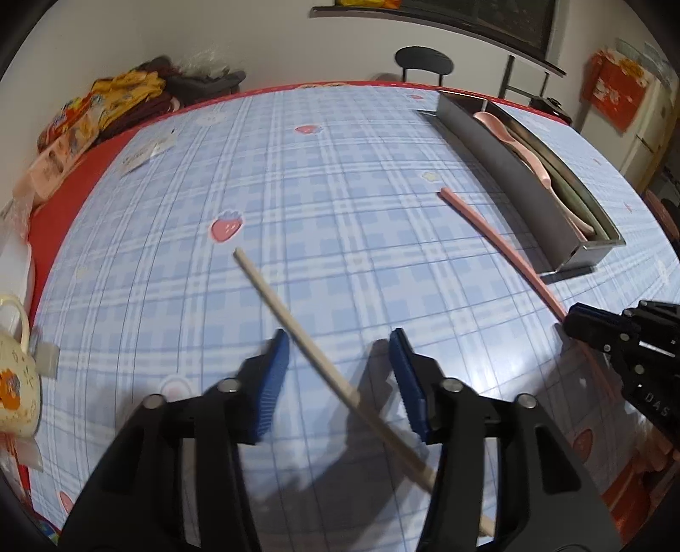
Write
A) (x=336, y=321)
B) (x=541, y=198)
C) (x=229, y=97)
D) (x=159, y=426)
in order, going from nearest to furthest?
1. (x=159, y=426)
2. (x=336, y=321)
3. (x=541, y=198)
4. (x=229, y=97)

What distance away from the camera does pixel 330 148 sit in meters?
0.232

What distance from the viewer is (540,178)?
0.190 m

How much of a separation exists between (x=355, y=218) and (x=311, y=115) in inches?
7.72

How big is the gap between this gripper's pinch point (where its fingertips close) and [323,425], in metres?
0.044

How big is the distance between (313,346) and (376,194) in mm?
124

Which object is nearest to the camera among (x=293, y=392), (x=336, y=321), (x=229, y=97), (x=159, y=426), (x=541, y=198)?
(x=159, y=426)

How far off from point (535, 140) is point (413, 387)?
31.4 cm

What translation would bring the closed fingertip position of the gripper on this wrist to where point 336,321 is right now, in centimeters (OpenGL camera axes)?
(-0.2, 0.9, -0.4)

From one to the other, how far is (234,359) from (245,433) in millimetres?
65

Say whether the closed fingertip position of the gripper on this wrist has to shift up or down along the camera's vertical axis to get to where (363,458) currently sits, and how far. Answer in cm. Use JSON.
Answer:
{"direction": "down", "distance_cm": 4.9}

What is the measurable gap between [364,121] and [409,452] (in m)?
0.317

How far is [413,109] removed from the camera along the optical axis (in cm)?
30.9

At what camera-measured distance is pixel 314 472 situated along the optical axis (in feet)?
0.300

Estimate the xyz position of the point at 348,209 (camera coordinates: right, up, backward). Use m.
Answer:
(0.006, 0.045, -0.182)

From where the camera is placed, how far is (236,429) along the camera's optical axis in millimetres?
62

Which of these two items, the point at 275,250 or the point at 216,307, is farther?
the point at 275,250

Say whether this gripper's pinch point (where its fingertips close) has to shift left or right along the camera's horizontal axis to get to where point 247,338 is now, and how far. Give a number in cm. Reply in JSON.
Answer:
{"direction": "left", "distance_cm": 4.8}

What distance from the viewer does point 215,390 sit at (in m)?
0.073

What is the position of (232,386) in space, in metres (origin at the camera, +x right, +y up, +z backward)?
(-0.035, -0.037, -0.075)

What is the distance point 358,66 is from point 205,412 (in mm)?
1274

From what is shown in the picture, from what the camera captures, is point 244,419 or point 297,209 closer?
point 244,419

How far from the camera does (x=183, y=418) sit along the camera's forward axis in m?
0.062

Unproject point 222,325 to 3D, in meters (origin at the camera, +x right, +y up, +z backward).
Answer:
(-0.065, -0.029, -0.132)

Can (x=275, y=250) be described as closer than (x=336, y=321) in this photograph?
No

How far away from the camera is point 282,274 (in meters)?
0.150

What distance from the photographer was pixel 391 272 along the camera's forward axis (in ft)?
0.500
